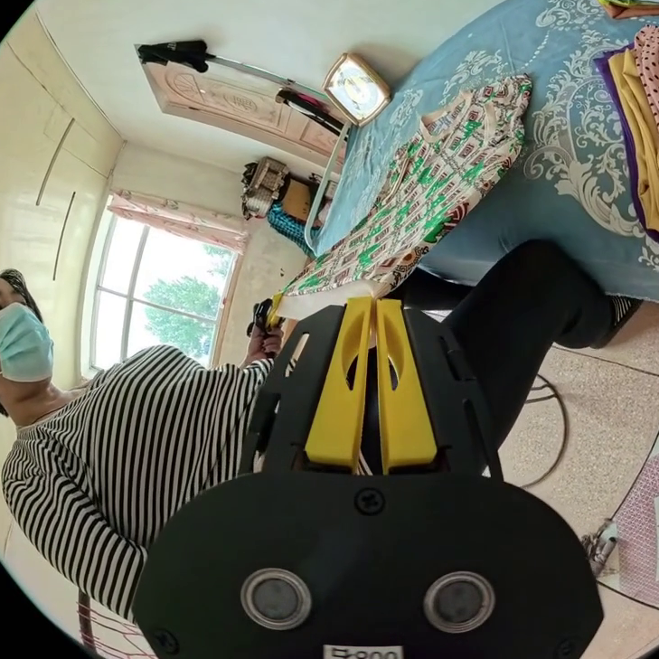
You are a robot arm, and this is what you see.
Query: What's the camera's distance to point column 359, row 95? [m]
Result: about 1.41 m
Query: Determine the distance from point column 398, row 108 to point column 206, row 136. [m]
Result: about 3.24 m
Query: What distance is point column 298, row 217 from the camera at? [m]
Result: about 3.79 m
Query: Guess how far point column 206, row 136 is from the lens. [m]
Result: about 2.90 m
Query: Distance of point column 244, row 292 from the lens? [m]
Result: about 4.79 m
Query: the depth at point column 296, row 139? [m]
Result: about 2.78 m
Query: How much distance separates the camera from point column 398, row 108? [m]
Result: about 1.15 m
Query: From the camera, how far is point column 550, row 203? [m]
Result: about 0.33 m
